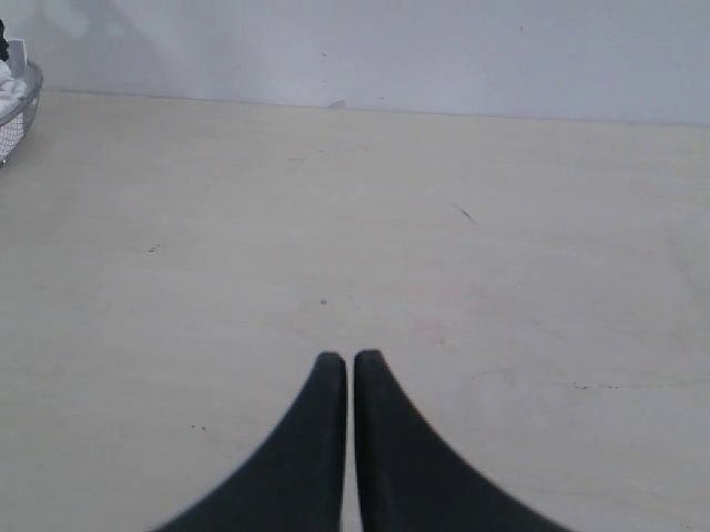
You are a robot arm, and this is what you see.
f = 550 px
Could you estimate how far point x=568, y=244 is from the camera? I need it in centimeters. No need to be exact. 44
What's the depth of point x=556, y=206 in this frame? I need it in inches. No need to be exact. 19
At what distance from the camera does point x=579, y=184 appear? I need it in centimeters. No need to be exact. 52
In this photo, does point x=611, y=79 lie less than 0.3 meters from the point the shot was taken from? Nope
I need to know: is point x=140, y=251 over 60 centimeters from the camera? Nope
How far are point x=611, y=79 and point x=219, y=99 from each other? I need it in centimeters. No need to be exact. 48
